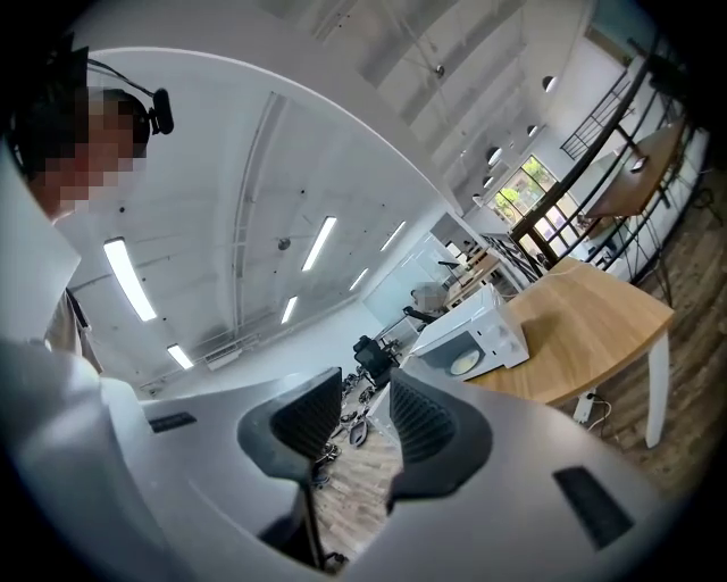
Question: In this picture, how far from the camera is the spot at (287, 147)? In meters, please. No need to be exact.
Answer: 1.8 m.

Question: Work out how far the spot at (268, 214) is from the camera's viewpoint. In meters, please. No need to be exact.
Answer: 2.5 m.

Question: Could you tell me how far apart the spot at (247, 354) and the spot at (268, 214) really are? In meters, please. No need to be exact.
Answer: 3.9 m.

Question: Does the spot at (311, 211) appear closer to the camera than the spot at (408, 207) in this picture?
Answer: Yes.

